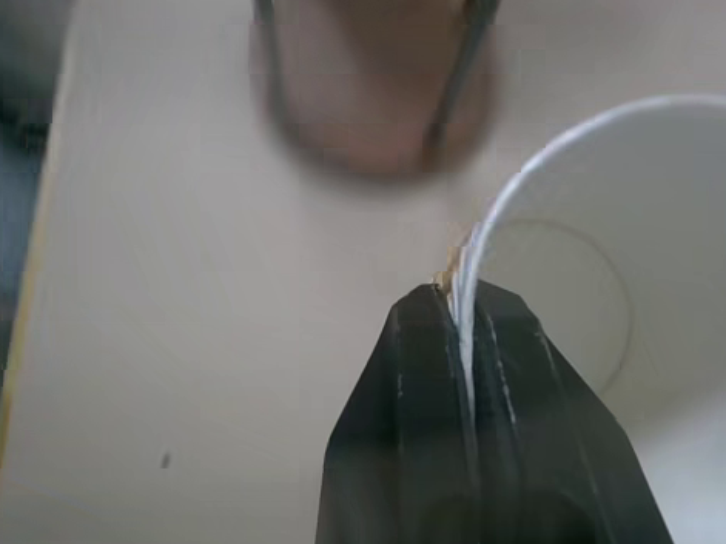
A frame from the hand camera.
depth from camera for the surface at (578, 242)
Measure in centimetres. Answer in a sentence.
It's roughly 13.2 cm from the lens.
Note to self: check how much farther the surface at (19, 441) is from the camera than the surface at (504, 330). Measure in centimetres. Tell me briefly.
By about 15.8 cm.
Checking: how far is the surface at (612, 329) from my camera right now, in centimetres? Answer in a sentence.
It's roughly 14.5 cm from the lens.
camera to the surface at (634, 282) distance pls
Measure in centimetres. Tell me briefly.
Depth: 13.4 cm.
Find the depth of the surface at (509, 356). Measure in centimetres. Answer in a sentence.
It's roughly 6.7 cm from the lens.
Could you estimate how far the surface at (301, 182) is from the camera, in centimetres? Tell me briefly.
Looks like 25.6 cm.
